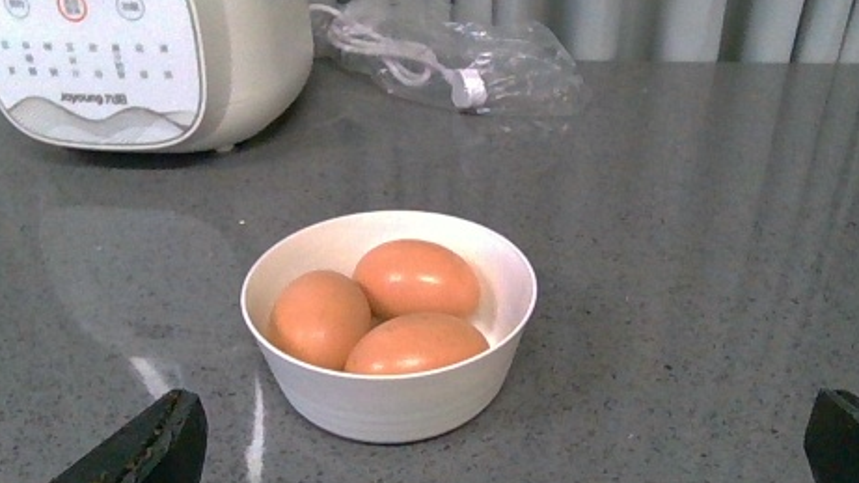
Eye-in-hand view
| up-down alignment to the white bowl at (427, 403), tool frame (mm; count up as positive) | -116 |
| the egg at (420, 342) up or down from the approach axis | down |
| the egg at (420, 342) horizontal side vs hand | left |
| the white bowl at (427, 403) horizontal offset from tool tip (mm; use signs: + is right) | -10 |
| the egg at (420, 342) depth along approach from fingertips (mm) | 146 |
